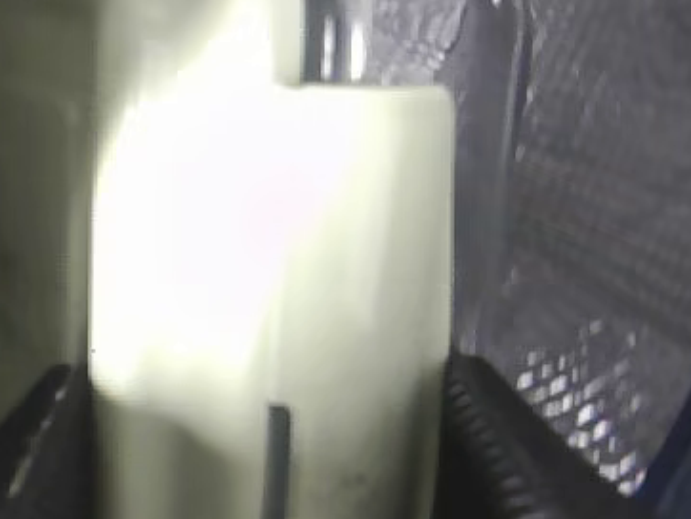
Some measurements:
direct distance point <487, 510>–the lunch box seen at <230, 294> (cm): 3.2
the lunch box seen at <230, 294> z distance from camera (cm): 8.9
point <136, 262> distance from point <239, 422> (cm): 1.9
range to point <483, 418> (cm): 10.0
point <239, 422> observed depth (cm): 9.1
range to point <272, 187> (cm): 8.7
